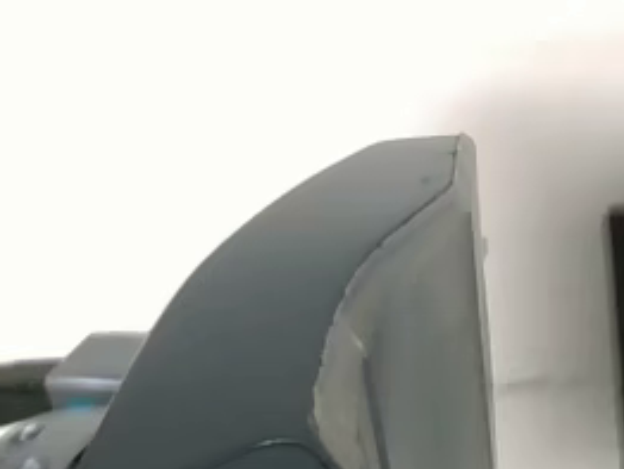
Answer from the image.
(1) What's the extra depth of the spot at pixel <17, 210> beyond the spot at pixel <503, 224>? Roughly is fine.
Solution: 4 cm
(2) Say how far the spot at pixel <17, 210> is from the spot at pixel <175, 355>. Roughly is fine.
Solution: 24 cm
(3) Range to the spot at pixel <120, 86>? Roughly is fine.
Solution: 29 cm
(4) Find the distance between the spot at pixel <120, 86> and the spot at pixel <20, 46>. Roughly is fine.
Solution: 3 cm
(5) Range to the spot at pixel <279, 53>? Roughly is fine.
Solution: 27 cm
